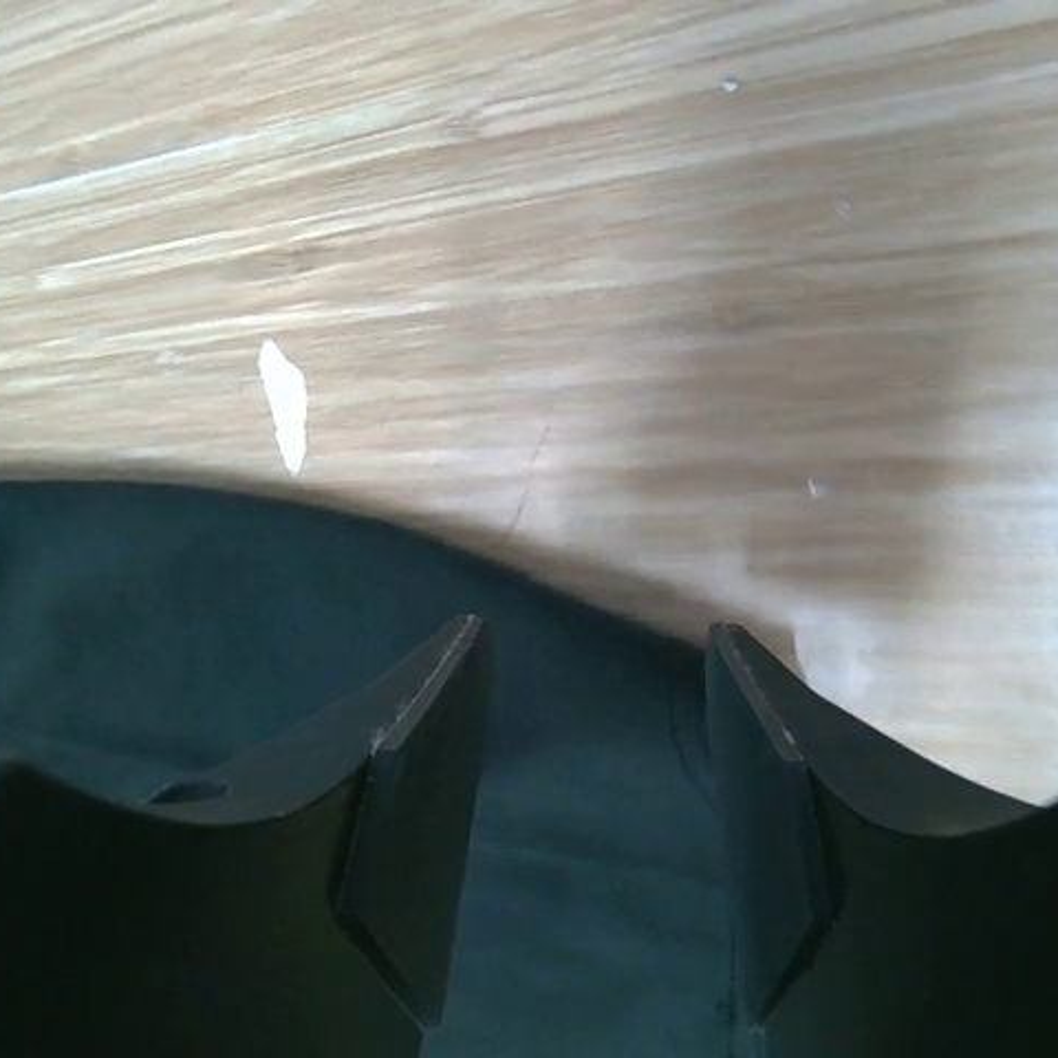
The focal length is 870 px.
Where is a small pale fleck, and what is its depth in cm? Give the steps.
Position in the image: (285, 384)
Opposite edges: (274, 343), (303, 461)
Apparent span = sqrt((303 - 274)^2 + (461 - 343)^2) = 122 px
Actual span: about 2.7 cm
Depth = focal length * actual span / apparent span = 870 * 2.7 / 122 = 19.3 cm
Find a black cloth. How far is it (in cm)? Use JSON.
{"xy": [117, 633], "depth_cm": 23.3}
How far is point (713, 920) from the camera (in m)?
0.199
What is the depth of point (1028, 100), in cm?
12.3
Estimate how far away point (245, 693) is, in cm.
22.2
